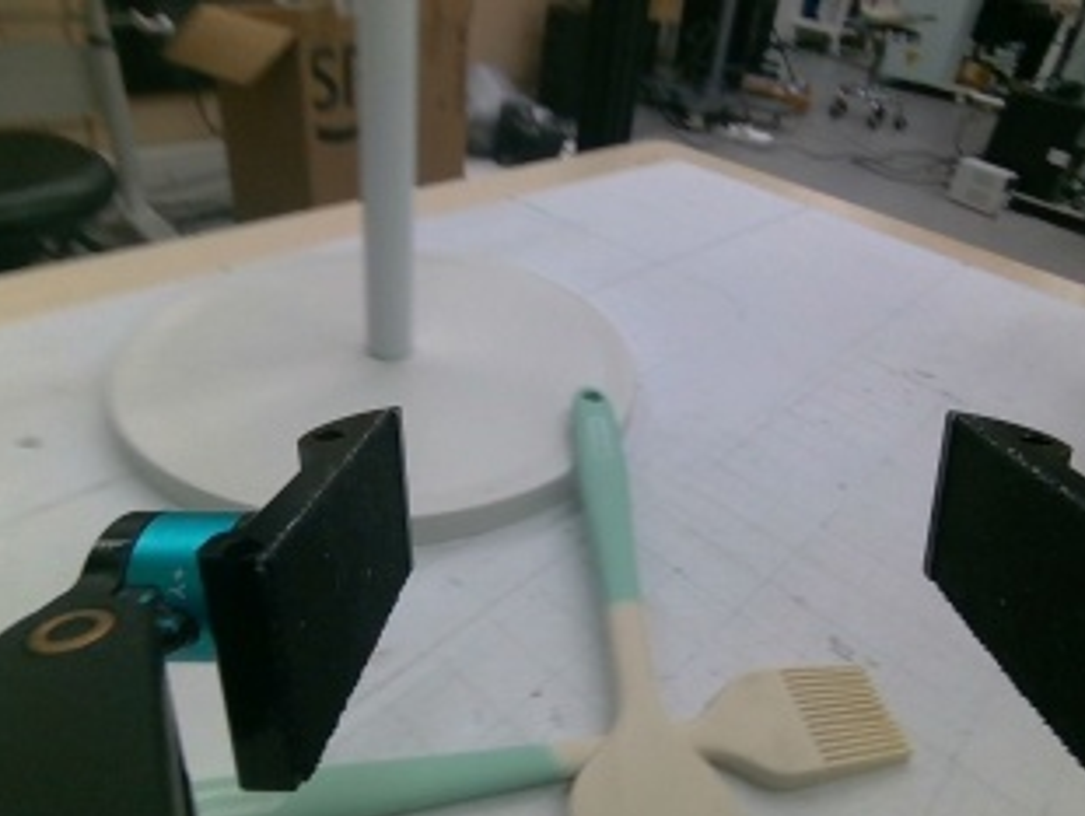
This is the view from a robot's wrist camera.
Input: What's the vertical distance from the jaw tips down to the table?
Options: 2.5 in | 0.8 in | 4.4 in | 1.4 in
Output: 4.4 in
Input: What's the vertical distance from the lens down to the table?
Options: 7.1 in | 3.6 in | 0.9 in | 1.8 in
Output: 7.1 in
